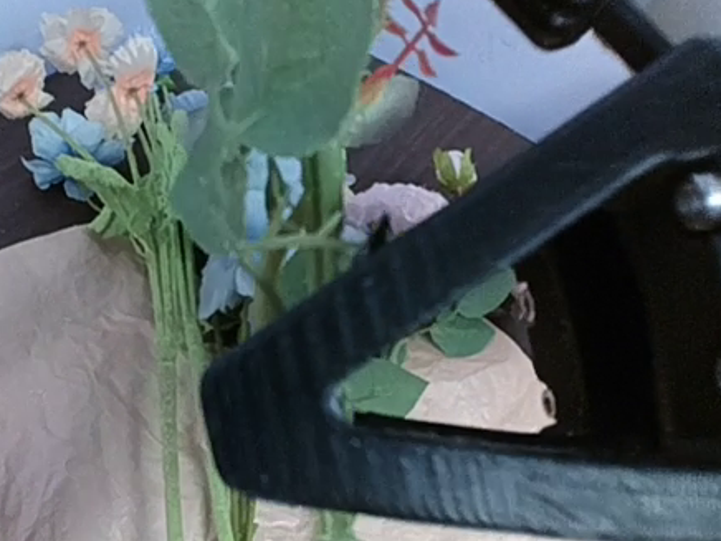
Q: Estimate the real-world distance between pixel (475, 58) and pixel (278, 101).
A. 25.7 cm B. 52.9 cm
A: B.
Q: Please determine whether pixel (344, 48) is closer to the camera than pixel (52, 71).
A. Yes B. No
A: A.
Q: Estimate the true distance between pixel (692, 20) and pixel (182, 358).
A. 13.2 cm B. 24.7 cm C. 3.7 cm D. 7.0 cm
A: B.
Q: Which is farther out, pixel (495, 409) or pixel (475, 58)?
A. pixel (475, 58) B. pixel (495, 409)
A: A.
